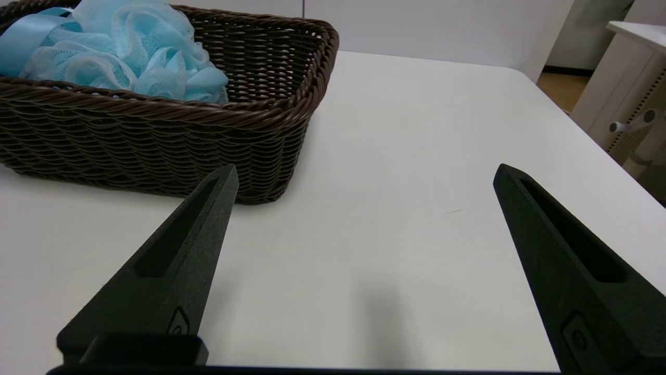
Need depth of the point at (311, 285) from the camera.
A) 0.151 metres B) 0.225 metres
B)

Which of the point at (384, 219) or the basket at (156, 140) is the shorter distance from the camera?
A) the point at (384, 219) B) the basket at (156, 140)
B)

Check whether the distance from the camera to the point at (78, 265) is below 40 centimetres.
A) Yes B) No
A)

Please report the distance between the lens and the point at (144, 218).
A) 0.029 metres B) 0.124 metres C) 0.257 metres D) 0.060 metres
C)

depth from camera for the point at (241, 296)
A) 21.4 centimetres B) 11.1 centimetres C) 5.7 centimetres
A)

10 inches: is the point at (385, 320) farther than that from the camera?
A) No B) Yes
A)

